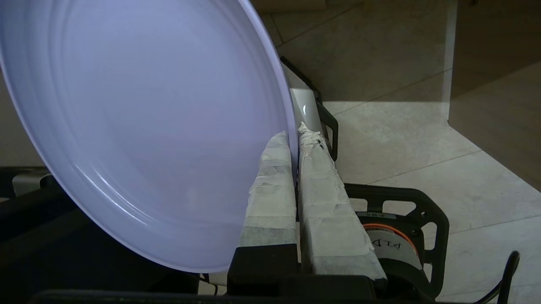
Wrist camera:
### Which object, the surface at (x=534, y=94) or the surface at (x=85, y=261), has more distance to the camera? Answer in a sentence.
Of the surface at (x=534, y=94) and the surface at (x=85, y=261), the one farther from the camera is the surface at (x=534, y=94).

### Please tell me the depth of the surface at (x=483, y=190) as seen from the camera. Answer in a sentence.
The surface at (x=483, y=190) lies at roughly 961 millimetres from the camera.

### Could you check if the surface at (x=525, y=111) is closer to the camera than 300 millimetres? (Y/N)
N

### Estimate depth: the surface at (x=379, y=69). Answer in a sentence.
The camera depth at the surface at (x=379, y=69) is 912 millimetres.

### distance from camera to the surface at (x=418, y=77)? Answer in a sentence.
The distance between the camera and the surface at (x=418, y=77) comes out to 891 millimetres.

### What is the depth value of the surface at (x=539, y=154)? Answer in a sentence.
The surface at (x=539, y=154) sits 509 millimetres from the camera.

